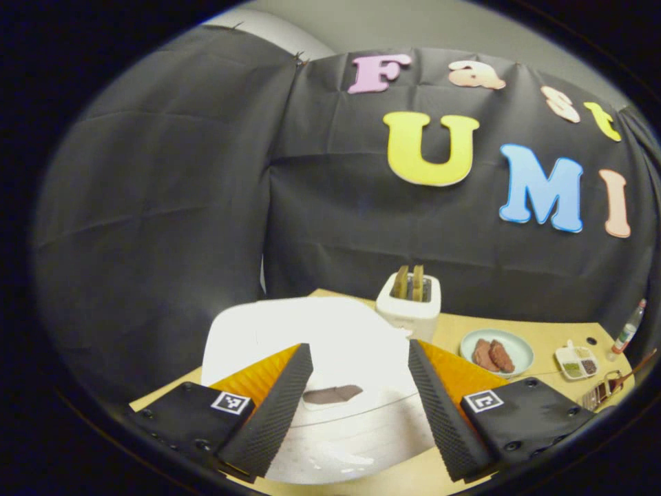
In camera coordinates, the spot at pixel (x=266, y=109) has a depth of 32.7 inches.
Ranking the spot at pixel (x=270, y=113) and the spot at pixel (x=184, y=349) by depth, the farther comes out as the spot at pixel (x=270, y=113).
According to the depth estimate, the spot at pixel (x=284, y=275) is 39.5 inches from the camera.
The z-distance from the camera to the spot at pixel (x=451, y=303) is 26.1 inches.
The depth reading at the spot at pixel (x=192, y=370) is 27.2 inches.
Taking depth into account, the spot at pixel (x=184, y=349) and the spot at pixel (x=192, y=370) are 5.4 inches apart.
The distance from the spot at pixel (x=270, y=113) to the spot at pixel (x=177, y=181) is 23.4 inches.
